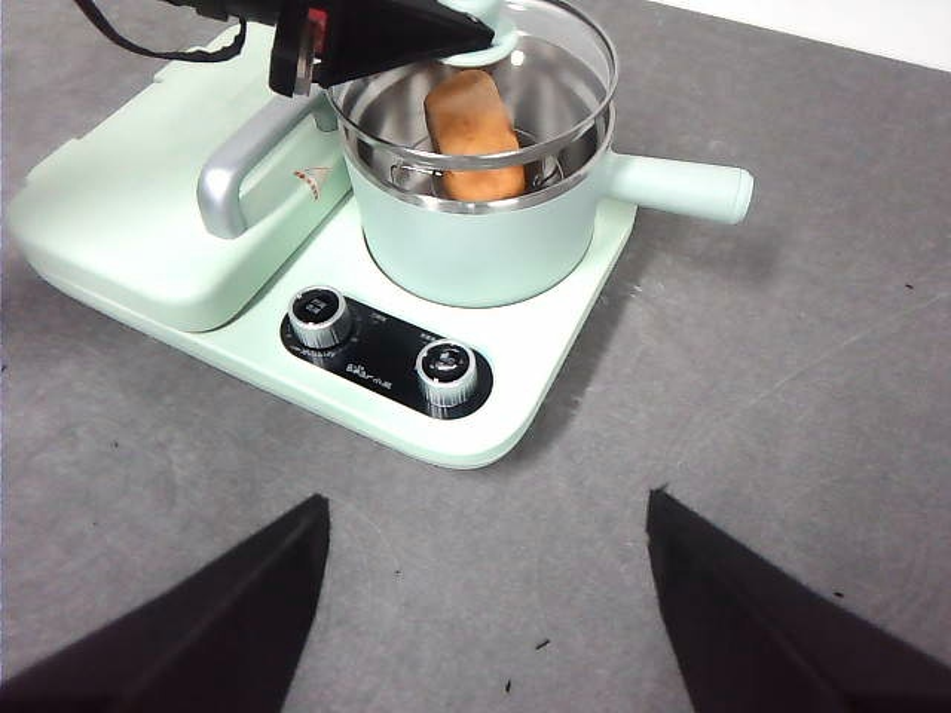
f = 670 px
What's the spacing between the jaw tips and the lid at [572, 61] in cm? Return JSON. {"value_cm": 33.8}
